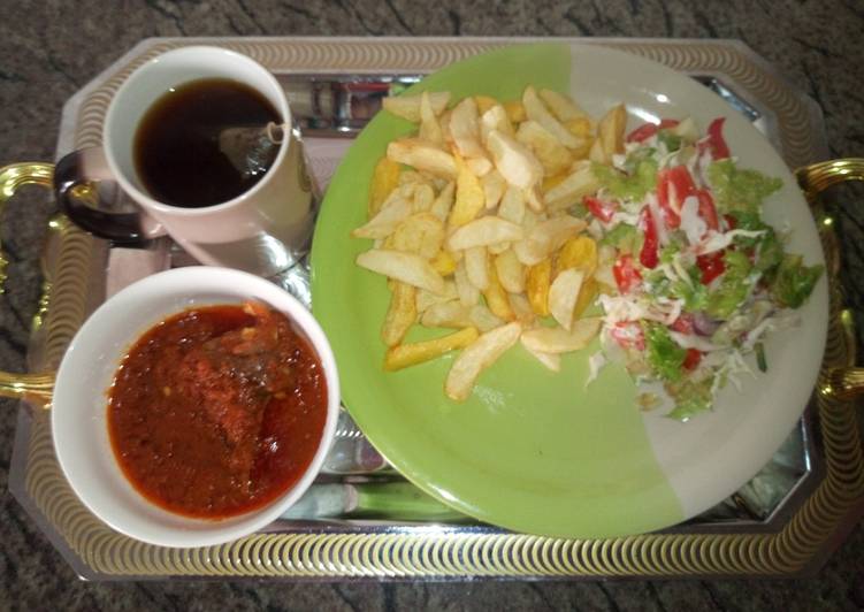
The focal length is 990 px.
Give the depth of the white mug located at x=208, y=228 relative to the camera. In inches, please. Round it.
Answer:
~18 in
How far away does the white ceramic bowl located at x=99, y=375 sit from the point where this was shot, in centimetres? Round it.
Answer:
~45 cm
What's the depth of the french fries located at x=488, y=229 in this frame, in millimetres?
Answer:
~495 mm
